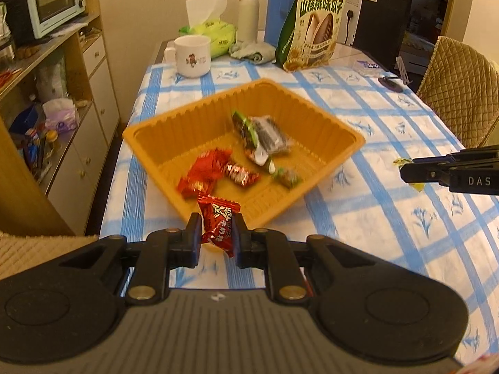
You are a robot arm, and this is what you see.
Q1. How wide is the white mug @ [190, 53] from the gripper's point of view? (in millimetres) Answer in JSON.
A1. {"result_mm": 103}

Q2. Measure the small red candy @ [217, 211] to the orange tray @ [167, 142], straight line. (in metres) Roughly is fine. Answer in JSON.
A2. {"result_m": 0.24}

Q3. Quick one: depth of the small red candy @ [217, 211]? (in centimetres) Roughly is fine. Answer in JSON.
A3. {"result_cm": 15}

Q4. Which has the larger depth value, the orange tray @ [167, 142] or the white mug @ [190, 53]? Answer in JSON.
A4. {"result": "white mug"}

